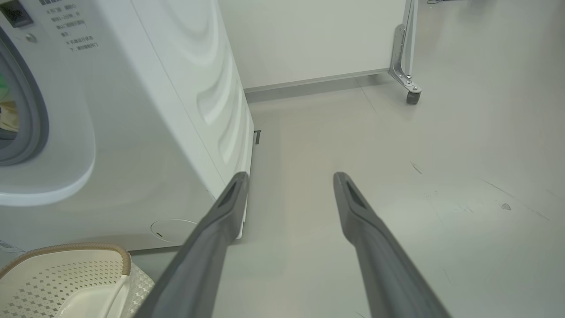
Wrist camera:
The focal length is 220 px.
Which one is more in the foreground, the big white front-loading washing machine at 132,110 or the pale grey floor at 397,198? The big white front-loading washing machine.
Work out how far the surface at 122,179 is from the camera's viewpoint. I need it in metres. Roughly 0.309 metres.
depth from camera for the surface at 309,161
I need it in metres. Roughly 0.622 metres.
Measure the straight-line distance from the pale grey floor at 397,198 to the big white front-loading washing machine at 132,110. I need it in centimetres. Roughly 51.1 centimetres.
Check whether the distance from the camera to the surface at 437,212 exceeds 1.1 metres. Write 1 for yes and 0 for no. 0
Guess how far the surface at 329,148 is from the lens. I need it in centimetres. Roughly 64.6 centimetres.
